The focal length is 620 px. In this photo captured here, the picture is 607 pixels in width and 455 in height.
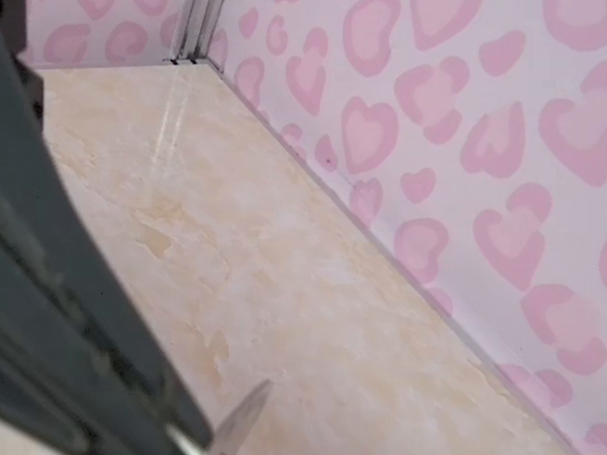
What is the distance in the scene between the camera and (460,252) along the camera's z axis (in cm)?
62.9

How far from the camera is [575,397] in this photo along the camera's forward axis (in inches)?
22.48

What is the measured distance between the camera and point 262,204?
62.8cm

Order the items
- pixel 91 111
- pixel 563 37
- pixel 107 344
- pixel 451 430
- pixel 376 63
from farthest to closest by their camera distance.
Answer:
1. pixel 376 63
2. pixel 91 111
3. pixel 563 37
4. pixel 451 430
5. pixel 107 344

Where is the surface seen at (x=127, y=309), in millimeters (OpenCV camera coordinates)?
(-22, 10, 75)

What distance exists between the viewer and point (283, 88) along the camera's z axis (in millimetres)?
768

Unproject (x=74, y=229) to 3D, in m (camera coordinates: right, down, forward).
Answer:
(-0.029, 0.000, 0.074)

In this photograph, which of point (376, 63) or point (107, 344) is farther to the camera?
point (376, 63)

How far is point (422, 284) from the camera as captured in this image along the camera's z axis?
0.66 meters

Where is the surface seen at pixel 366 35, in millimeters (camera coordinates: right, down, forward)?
(53, -173, 680)

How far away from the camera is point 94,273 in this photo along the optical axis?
0.07 meters

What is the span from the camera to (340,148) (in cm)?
71.5

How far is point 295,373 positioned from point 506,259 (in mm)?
227

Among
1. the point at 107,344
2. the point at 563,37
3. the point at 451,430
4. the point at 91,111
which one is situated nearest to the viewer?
the point at 107,344

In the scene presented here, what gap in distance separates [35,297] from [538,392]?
1.901 feet

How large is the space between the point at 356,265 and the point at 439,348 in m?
0.10

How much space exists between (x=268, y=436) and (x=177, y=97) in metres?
0.42

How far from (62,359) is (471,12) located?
0.58 metres

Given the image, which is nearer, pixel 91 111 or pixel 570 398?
pixel 570 398

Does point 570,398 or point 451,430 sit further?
point 570,398

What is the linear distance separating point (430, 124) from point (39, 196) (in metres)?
0.59

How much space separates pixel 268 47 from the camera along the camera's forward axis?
30.66 inches

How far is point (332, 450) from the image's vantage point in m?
0.44
